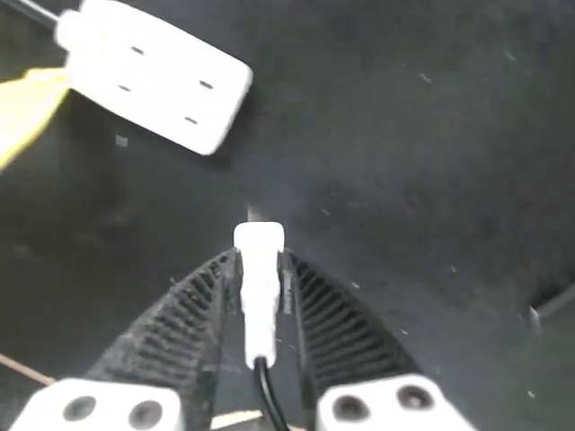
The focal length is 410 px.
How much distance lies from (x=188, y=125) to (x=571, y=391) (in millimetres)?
202

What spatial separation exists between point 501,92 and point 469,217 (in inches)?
1.78

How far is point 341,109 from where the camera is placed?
13.9cm

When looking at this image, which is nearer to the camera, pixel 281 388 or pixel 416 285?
pixel 416 285

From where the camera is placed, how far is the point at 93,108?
14.3 cm

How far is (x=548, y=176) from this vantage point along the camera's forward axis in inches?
5.70

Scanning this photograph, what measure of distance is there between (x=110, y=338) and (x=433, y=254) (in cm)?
14.4

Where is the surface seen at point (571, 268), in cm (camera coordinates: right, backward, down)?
(11.2, -15.9, 2.3)

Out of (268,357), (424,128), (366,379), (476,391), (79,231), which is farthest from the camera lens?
(476,391)

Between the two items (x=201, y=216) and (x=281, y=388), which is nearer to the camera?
(x=201, y=216)

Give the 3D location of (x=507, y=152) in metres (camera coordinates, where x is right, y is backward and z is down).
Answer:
(0.078, -0.142, -0.020)

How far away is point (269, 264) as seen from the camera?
129mm

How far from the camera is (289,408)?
0.195 meters

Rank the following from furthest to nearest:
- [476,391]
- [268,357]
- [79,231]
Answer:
1. [476,391]
2. [79,231]
3. [268,357]

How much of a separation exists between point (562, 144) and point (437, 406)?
0.111 m

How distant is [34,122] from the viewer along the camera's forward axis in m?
0.113

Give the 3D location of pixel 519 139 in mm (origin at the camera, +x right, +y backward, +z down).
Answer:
(81, -140, -24)

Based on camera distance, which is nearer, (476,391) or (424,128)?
(424,128)

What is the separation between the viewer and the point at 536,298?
0.539ft

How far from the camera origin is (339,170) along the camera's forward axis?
147 mm

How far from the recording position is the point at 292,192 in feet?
0.498

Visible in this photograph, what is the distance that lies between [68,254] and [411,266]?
139 mm

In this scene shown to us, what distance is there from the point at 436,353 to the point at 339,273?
5.9 cm
